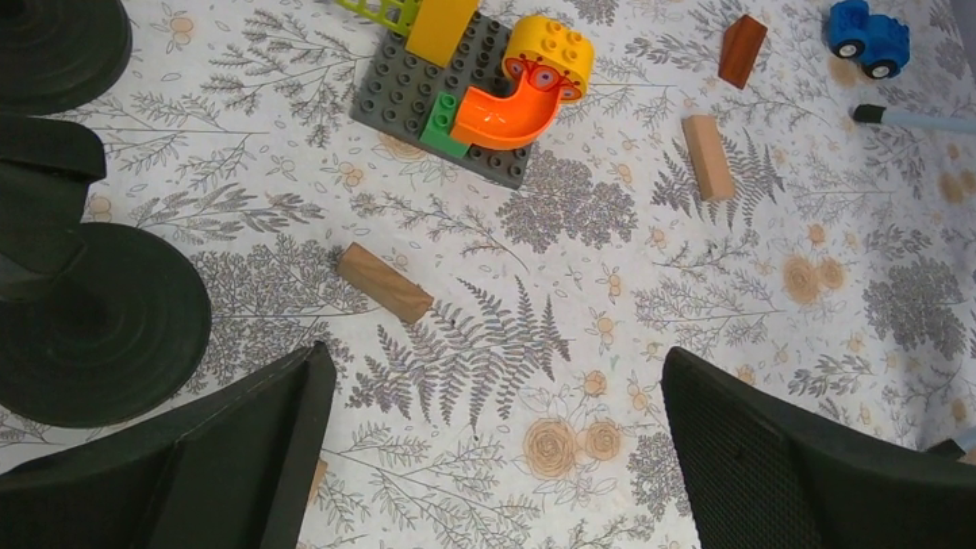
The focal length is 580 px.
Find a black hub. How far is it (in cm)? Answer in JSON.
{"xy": [83, 354], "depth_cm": 29.2}
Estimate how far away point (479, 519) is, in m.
0.361
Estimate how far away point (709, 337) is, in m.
0.462
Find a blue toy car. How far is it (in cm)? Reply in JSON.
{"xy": [867, 35], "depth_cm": 60.5}
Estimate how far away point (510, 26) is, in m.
0.469
